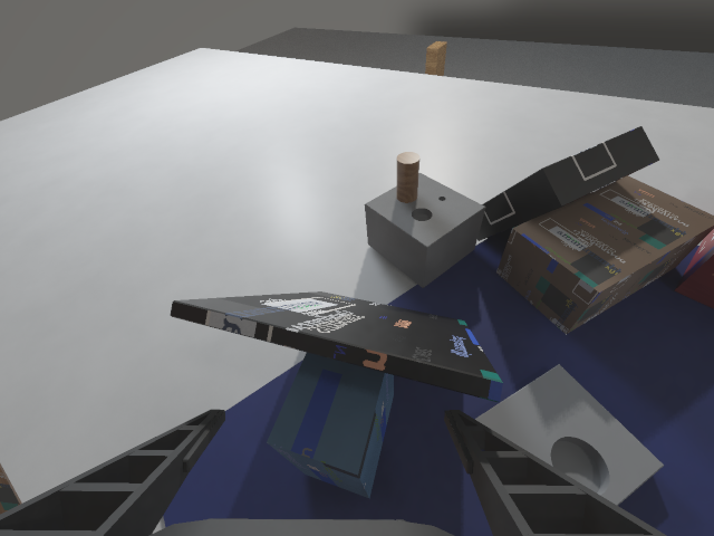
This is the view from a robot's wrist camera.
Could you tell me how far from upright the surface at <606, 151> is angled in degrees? 54
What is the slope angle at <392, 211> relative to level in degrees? 0
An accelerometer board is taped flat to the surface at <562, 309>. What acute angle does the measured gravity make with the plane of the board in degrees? 0
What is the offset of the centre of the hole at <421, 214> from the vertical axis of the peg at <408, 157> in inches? 1.1
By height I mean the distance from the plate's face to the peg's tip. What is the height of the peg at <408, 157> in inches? 1.5
